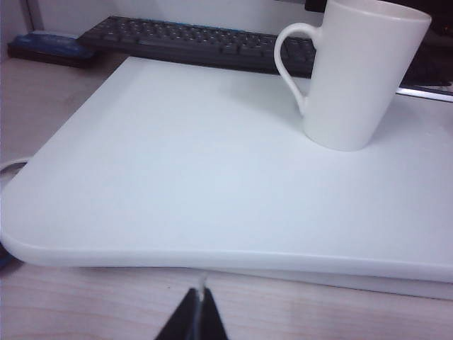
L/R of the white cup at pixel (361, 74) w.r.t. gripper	right
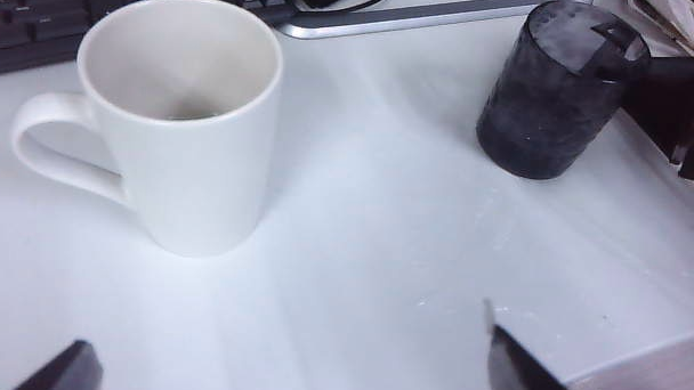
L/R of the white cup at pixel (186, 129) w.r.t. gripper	left
